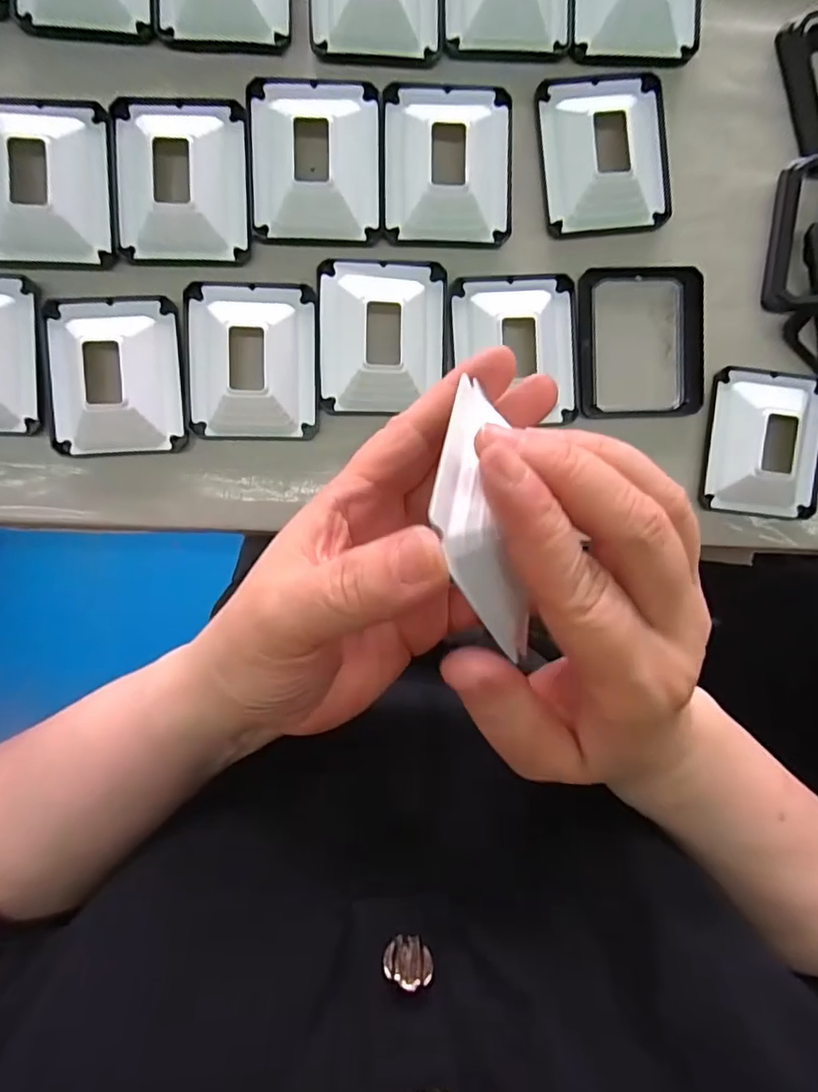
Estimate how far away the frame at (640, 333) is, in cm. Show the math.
Edges: (638, 267), (638, 417)
Actual span ≈ 8.2 cm
Span in pixels = 417 − 267 = 150 px
Focal length ≈ 540 px
Distance = focal length × actual span ÷ span in pixels = 540 × 8.2 ÷ 150 = 29.5 cm
